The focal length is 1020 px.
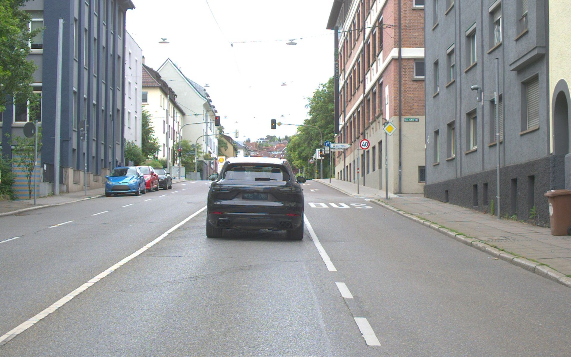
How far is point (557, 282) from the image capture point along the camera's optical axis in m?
14.5

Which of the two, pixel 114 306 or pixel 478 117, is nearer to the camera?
pixel 114 306

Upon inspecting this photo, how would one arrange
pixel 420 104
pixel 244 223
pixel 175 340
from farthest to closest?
pixel 420 104
pixel 244 223
pixel 175 340

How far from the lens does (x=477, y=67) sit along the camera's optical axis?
108 feet

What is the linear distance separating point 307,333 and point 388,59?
51.6 metres

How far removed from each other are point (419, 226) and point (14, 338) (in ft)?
62.0

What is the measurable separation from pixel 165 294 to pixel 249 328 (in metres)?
2.52

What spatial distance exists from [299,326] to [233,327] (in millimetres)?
620

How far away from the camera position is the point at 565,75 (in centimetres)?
2247

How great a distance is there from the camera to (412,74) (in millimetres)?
53146

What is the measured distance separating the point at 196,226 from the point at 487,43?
11.9 metres

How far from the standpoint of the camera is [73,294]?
11.7 metres

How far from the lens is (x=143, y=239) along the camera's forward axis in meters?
20.5

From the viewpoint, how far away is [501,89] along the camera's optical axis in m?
29.1

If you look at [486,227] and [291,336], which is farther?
[486,227]

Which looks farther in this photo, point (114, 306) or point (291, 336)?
point (114, 306)

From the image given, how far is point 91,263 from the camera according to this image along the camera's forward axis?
15.5 m

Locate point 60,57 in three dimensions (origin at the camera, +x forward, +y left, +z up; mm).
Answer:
(53001, 11589, 6073)

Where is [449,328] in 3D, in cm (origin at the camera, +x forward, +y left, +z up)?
(981, -159, -147)

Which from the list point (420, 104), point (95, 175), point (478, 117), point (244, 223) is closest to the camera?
point (244, 223)

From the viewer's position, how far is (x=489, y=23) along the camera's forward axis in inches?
1210

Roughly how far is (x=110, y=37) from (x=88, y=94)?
7631mm

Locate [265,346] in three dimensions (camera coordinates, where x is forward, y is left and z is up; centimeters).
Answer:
(847, 15, -141)
